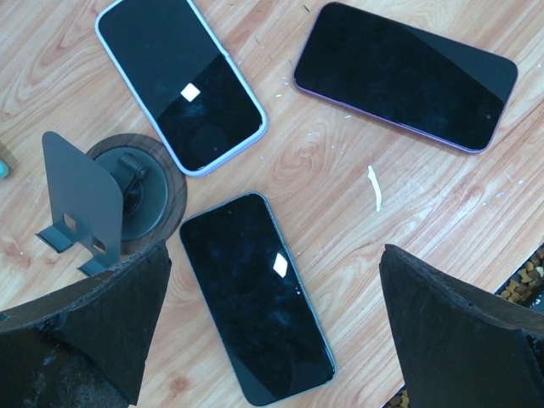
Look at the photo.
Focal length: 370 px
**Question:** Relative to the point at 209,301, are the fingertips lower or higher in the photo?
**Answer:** In the photo, the fingertips appear higher than the point at 209,301.

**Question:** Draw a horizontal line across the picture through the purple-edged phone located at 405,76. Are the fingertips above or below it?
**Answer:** The fingertips appear below the purple-edged phone located at 405,76 in the picture.

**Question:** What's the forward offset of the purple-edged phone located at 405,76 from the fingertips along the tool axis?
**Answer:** Approximately 15.5 centimetres.

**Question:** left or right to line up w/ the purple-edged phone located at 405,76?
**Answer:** Right, no doubt.

